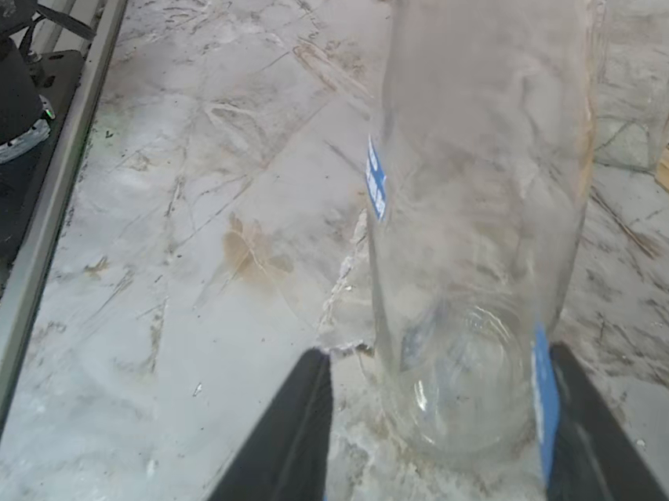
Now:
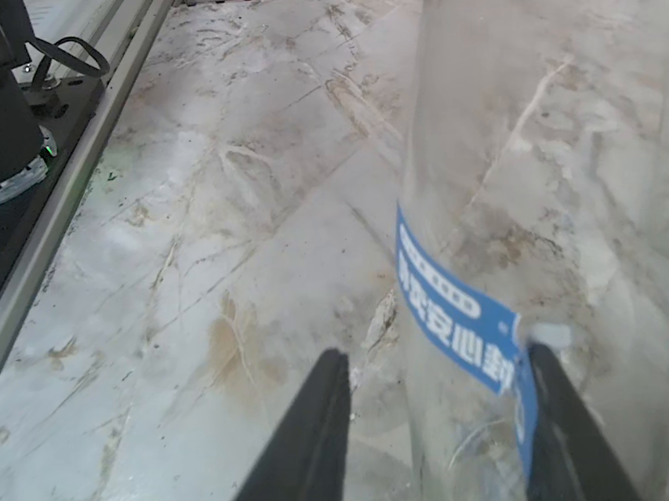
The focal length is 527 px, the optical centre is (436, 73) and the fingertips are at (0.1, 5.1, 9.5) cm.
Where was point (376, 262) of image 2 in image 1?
[356, 183]
